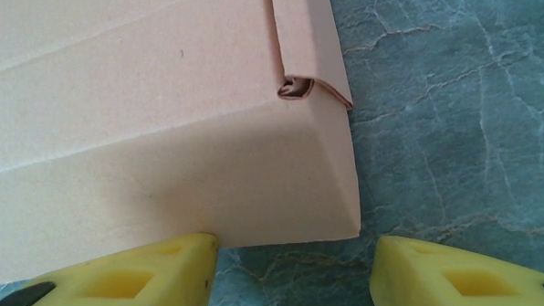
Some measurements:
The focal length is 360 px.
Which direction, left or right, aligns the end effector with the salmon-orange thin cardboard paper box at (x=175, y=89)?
left
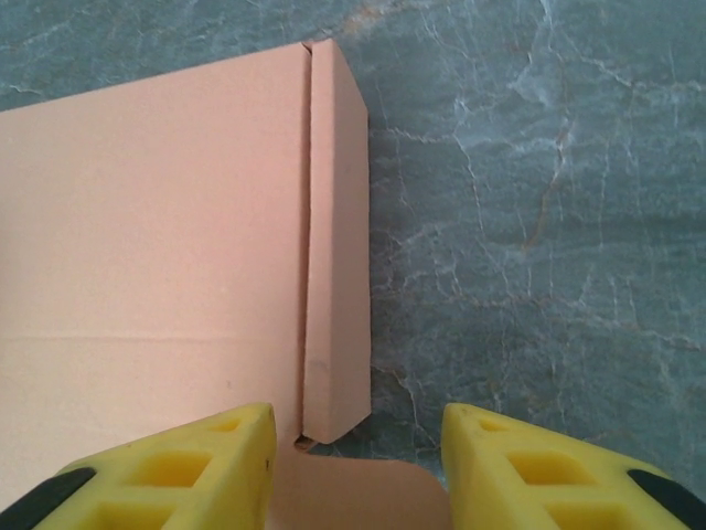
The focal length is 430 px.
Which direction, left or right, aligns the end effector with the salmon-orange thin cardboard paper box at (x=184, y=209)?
left
